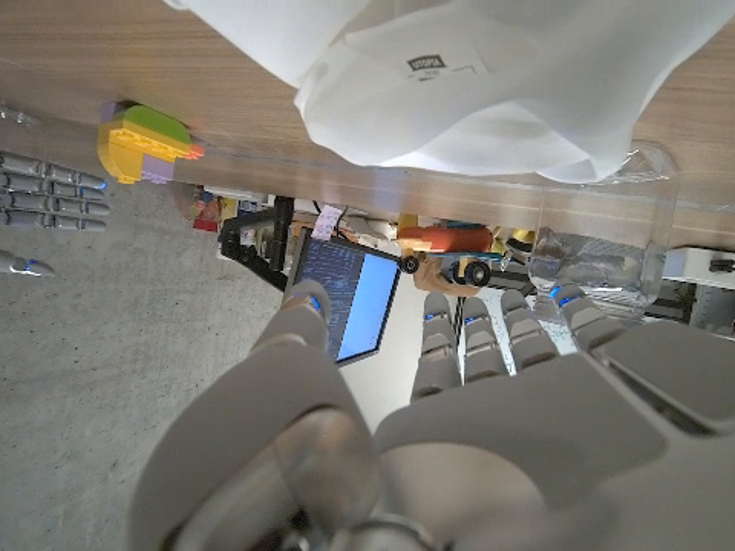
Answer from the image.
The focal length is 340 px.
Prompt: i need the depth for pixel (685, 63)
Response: The camera is 14.8 centimeters from pixel (685, 63).

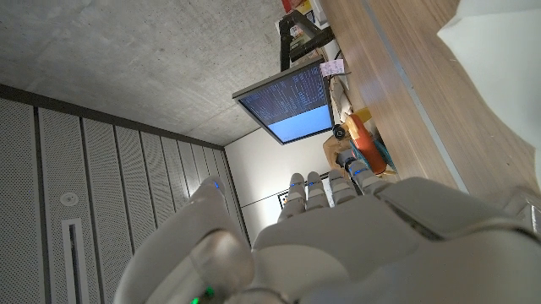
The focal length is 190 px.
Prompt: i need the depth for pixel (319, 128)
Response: The camera is 111.8 centimeters from pixel (319, 128).

